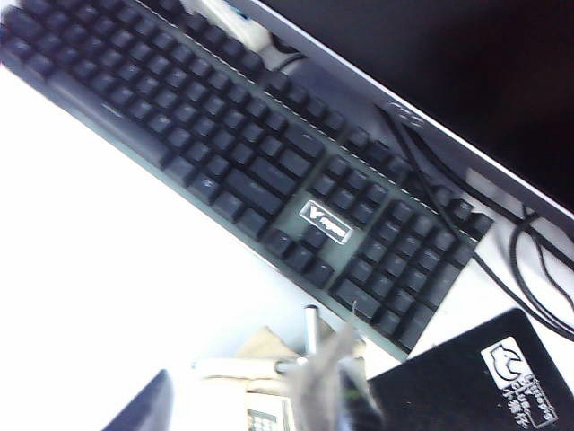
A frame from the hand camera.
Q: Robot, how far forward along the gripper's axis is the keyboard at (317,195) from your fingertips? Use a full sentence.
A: The axial distance from the jaws to the keyboard at (317,195) is 22.8 cm.
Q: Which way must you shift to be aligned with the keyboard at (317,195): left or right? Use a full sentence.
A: The lateral correction needed for the keyboard at (317,195) is to the right.
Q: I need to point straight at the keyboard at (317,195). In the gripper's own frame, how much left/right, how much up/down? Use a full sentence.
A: To line the gripper up with the keyboard at (317,195) in its own frame, it should move 2.5 cm right and 7.8 cm down.
